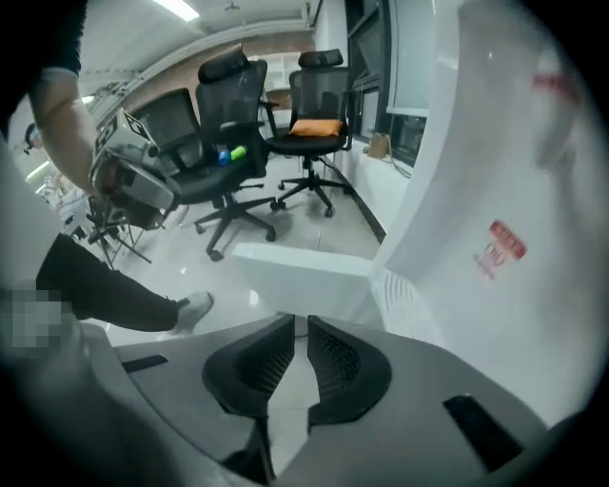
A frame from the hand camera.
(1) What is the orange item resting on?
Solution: It is resting on the seat of a black office chair.
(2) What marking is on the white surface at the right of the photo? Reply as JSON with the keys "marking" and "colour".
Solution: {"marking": "a printed label or sign", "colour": "red"}
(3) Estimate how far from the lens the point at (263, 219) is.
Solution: Roughly 40.0 in.
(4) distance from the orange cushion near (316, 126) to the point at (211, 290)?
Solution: I'd say 47.4 in.
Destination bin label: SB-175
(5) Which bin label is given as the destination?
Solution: The destination bin label is SB-175.
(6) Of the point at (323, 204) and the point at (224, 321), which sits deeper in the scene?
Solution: Looks like the point at (323, 204).
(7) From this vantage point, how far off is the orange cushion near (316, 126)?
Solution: About 33.5 in.
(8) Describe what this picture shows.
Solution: A wide-angle view past a gripper's black jaws shows an office-like room with black wheeled chairs, a person on the left and a white surface on the right.
